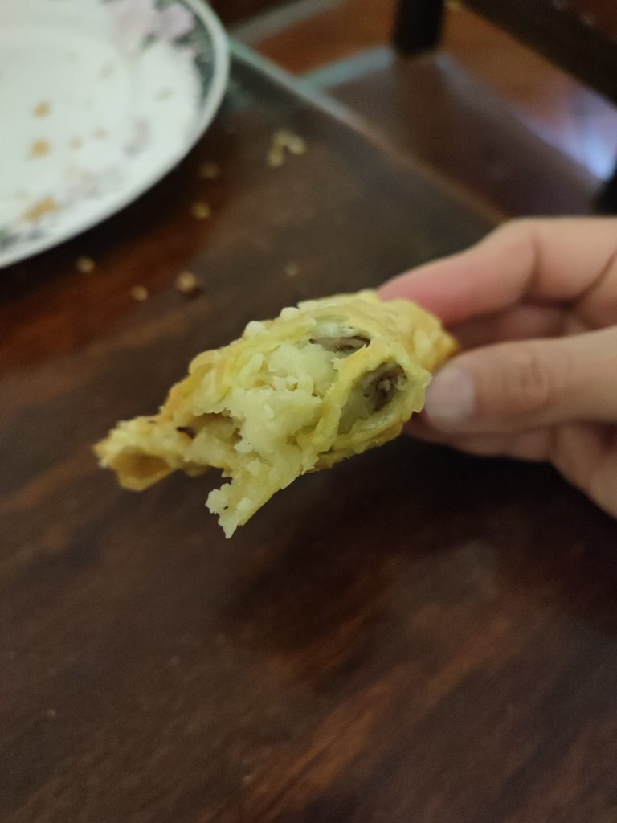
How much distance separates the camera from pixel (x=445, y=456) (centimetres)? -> The depth is 32.5 centimetres.
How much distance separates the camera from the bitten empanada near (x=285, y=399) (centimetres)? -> The depth is 23.4 centimetres.
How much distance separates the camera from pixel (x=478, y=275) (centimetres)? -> The depth is 34.3 centimetres.
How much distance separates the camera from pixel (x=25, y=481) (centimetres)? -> The depth is 30.9 centimetres.
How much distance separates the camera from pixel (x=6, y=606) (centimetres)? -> The depth is 28.7 centimetres.
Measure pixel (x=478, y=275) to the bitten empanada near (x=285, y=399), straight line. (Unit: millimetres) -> roughly 128 millimetres
